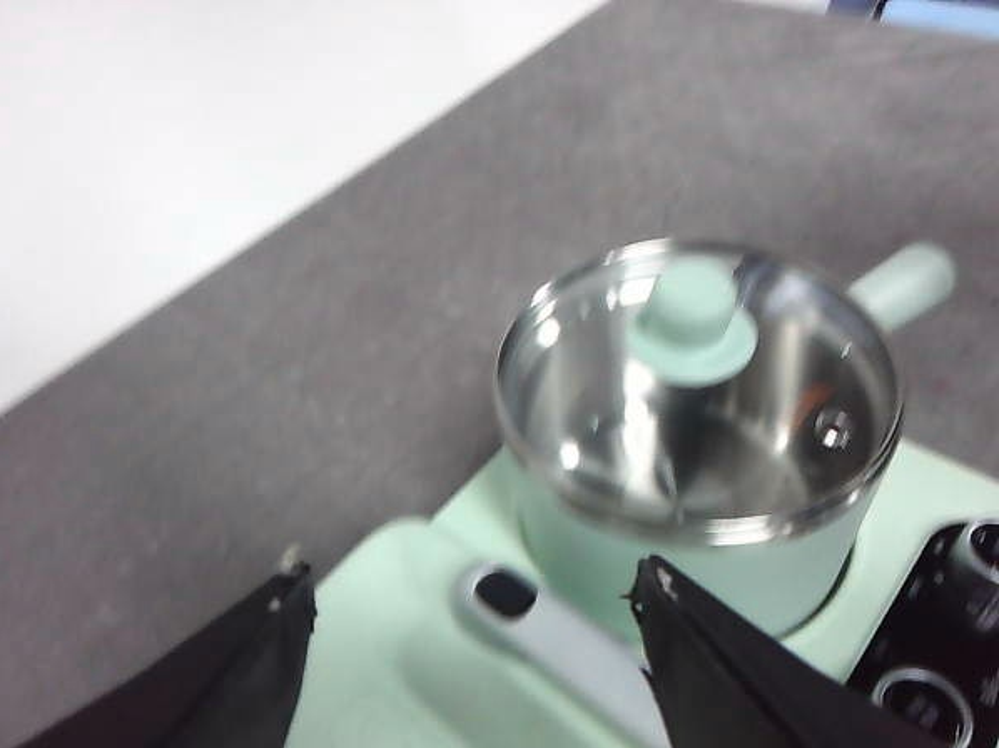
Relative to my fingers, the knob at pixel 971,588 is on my right.
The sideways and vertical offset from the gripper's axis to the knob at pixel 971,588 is 20.2 cm to the right and 11.1 cm down.
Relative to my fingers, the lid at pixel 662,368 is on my right.
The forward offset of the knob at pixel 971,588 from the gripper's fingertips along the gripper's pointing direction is 16.2 cm.
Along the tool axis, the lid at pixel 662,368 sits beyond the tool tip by 17.1 cm.
